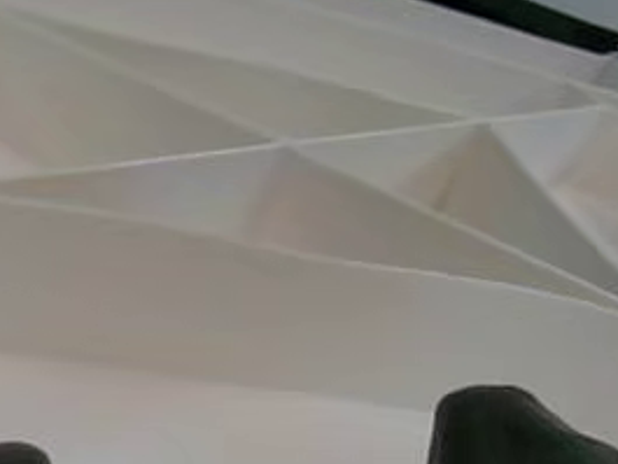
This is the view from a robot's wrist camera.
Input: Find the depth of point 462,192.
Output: 269mm
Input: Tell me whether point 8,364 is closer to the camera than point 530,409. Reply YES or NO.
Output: NO
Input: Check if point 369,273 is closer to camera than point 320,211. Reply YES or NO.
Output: YES
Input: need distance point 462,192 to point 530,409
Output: 175mm
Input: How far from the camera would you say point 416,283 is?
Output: 174mm
